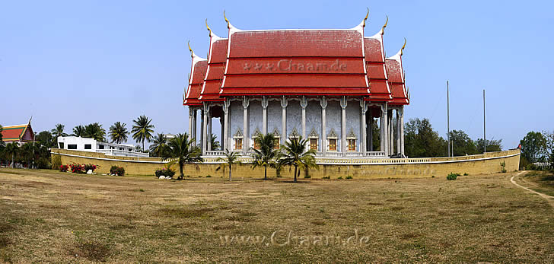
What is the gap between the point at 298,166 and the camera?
43438mm

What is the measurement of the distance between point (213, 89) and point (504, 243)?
48.9 m

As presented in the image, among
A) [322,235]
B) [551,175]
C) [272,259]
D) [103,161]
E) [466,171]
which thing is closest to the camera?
[272,259]

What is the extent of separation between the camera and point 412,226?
1678cm

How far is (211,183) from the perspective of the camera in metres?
38.2

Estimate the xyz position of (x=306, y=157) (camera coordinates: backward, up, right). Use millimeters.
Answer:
(-41344, -2359, 2672)

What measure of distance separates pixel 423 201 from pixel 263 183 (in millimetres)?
17124

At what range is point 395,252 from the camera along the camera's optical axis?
43.2ft

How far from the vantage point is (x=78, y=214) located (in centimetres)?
1691

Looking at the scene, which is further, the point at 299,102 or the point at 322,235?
the point at 299,102

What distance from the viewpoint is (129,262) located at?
38.4 feet

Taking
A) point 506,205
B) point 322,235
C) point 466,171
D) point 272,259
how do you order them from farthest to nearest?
point 466,171, point 506,205, point 322,235, point 272,259

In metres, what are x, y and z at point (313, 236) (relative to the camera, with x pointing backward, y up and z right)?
(-15.33, -3.52, 1.22)

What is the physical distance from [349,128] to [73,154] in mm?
34853

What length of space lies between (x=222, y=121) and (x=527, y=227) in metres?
54.6

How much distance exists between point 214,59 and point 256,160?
22966mm

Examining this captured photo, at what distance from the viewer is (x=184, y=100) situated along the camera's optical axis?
62.2 metres

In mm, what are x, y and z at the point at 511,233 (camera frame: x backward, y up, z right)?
(-14414, -3218, 7439)

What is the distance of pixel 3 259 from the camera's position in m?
10.8

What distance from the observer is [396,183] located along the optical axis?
3722 centimetres

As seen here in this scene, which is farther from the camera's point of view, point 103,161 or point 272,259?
point 103,161

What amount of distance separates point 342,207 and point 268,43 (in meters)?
40.3

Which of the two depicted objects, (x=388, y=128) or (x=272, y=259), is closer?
(x=272, y=259)
